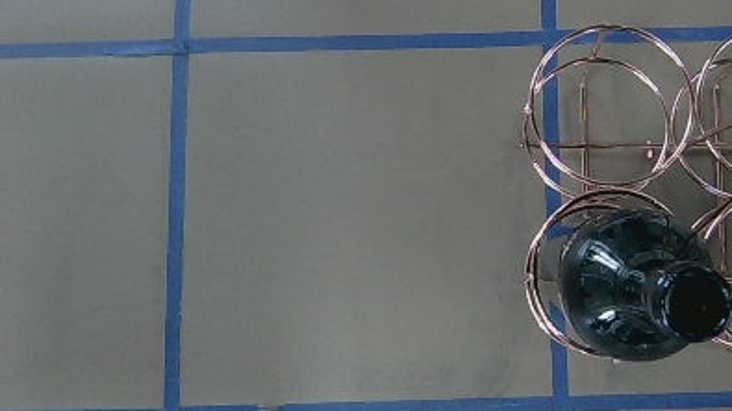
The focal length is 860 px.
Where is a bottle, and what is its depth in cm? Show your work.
Position in the image: (614, 261)
Endpoints: (611, 211), (668, 354)
Span in pixels = √((668 − 611)² + (354 − 211)²) = 154 px
Actual span ≈ 6.9 cm
Depth = focal length × actual span ÷ span in pixels = 860 × 6.9 ÷ 154 = 38.5 cm
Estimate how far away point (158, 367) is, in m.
0.544
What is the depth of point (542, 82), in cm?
55.8
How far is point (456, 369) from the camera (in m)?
0.545
